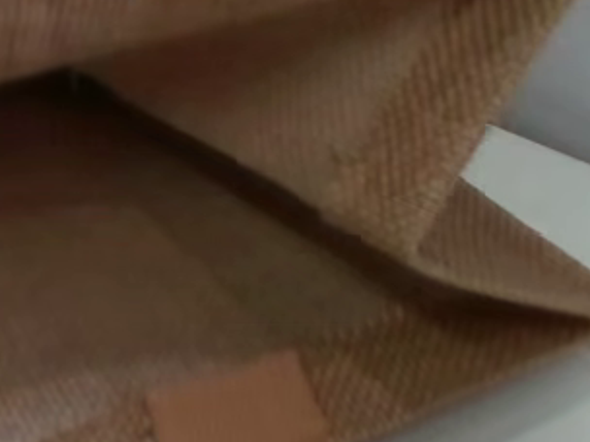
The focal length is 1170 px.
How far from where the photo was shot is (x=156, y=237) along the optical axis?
0.312 meters

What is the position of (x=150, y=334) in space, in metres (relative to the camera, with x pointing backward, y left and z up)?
(-0.283, 0.035, -0.028)

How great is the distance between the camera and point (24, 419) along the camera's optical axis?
26.0 centimetres

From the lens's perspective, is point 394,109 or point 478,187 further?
point 478,187

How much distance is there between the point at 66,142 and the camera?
342 millimetres

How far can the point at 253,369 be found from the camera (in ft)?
0.902

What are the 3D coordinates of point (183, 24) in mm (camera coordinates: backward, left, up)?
(-254, 24, 43)

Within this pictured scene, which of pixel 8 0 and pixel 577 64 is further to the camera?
pixel 577 64

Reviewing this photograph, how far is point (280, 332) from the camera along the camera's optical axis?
0.941 feet

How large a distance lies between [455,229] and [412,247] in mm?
57

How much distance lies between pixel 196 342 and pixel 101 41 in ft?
0.247

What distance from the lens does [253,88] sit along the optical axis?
27.0 centimetres

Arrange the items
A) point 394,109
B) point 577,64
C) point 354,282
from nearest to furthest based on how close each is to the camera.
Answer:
point 394,109
point 354,282
point 577,64

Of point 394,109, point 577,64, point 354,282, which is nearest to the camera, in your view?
point 394,109

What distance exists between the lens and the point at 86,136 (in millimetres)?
345

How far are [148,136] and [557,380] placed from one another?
0.453 ft

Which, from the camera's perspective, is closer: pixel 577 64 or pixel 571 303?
pixel 571 303

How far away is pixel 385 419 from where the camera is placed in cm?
26.8

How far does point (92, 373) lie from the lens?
27.2 centimetres

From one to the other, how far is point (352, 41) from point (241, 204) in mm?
87

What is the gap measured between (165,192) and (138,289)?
4.0cm

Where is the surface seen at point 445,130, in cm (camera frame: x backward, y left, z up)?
(-23.6, -3.0, 1.8)

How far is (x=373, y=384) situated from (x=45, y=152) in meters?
0.125
